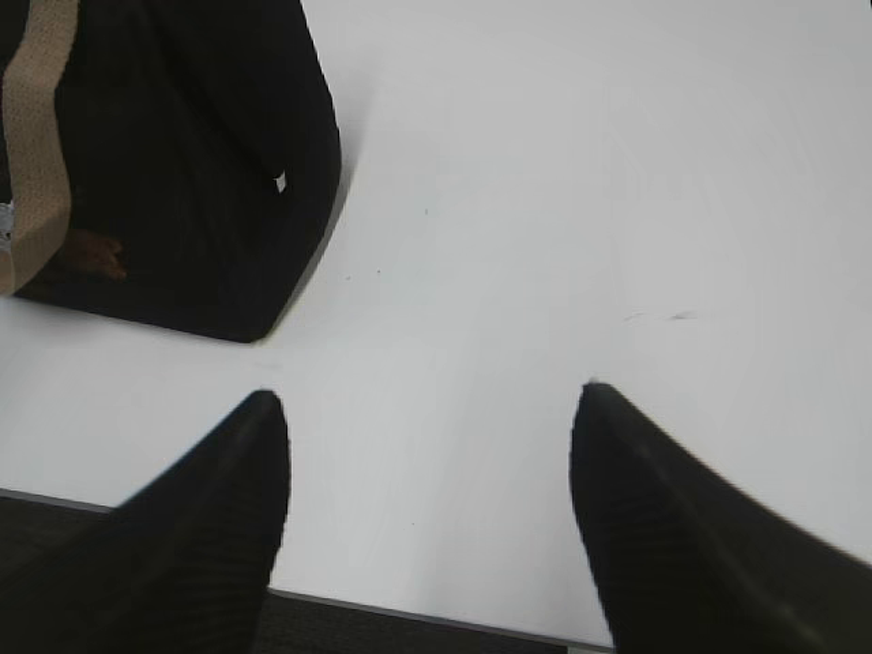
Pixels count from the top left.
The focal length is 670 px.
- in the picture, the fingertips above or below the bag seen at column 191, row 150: below
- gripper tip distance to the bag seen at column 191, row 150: 10 in
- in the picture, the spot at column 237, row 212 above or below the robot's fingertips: above
